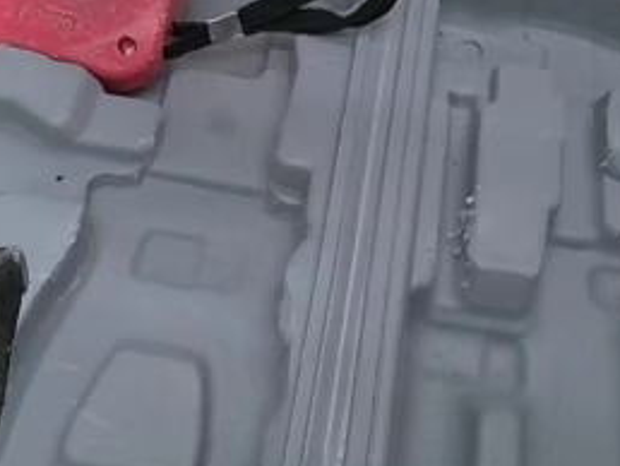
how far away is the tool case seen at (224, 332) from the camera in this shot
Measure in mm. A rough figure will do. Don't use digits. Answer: Two hundred three millimetres.
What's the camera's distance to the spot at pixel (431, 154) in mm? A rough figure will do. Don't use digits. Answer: Two hundred nineteen millimetres.
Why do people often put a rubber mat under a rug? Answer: To stop it slipping
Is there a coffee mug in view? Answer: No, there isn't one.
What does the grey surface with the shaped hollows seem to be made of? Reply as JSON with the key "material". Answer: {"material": "plastic"}
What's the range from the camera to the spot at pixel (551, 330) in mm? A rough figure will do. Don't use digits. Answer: Two hundred five millimetres.
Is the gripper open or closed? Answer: It can't be told from this photo, because the gripper's jaws aren't clearly in view.
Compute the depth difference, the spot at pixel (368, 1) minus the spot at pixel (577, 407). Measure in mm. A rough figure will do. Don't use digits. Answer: Forty millimetres.
